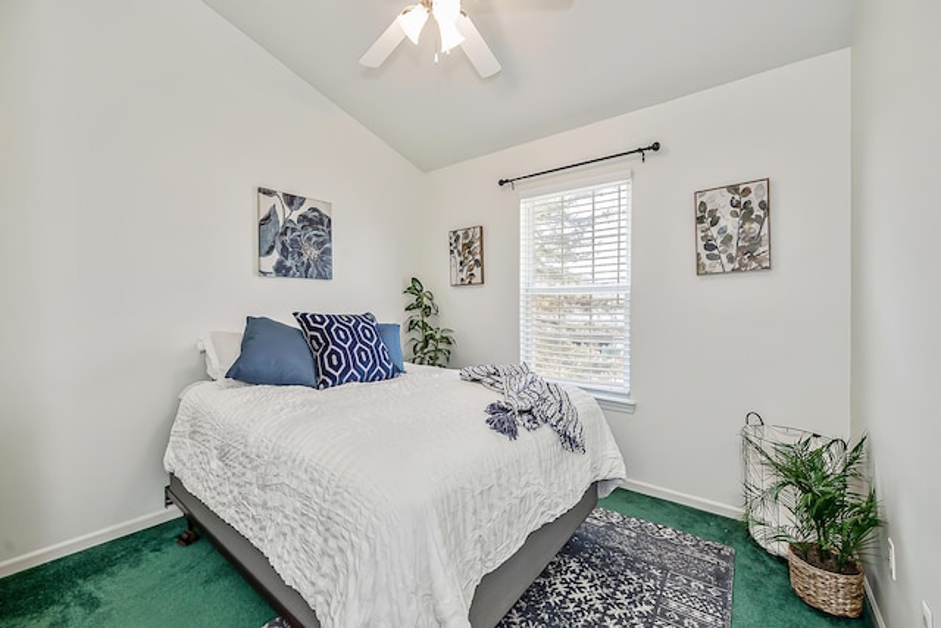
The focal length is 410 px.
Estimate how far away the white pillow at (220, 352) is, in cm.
249.0
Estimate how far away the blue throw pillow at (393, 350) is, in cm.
292.6
